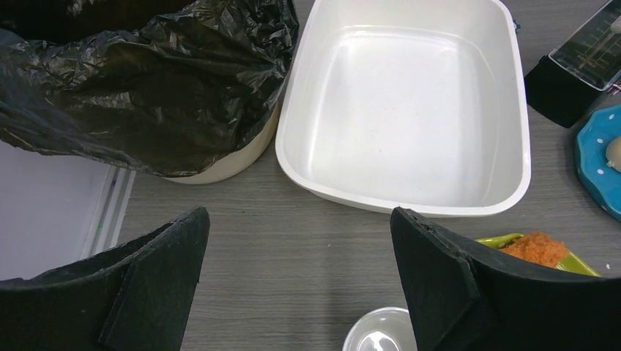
<question>If one sentence says the plate at 576,263 is not left of centre and another says the plate at 576,263 is not right of centre, which sentence is correct, the first or the second?</question>
<answer>the first</answer>
<question>If the left half of the photo were blacked out, could you still see the part of the plate at 576,263?</question>
<answer>yes</answer>
